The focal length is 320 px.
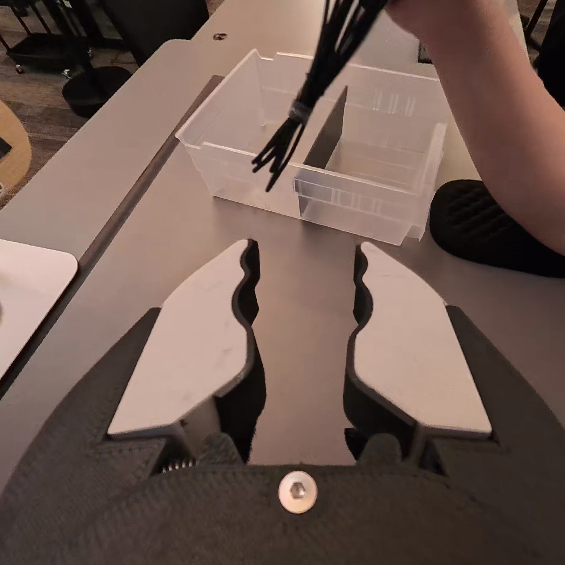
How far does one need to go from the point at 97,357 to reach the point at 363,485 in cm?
36.8

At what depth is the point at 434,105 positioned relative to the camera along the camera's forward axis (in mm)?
421

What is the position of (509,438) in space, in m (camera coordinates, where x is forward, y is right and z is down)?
(0.059, 0.043, 0.029)

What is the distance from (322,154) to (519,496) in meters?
0.438

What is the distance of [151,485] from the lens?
55 millimetres

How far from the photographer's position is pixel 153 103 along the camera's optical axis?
0.582m

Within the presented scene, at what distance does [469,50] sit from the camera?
0.242 m

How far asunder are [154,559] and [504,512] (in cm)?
5.2

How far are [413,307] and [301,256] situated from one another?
0.310 meters

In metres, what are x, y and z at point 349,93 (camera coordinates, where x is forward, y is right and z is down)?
(0.447, 0.102, -0.274)

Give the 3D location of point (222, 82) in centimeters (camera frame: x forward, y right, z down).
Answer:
(42.1, -7.3, -26.4)

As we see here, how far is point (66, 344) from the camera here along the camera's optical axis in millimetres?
368

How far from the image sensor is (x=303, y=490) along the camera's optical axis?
0.176 feet

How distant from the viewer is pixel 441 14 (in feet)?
0.754

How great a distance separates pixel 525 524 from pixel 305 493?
0.034 metres

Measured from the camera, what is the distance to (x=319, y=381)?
32.2cm

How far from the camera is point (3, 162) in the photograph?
0.308 metres

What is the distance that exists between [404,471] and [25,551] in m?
0.058
